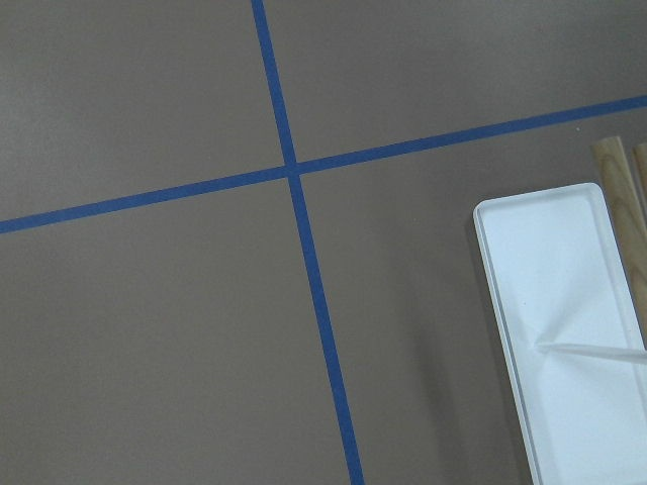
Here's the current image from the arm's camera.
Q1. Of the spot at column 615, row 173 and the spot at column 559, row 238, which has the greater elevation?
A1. the spot at column 615, row 173

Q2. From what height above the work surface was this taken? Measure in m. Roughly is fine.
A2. 0.37 meters

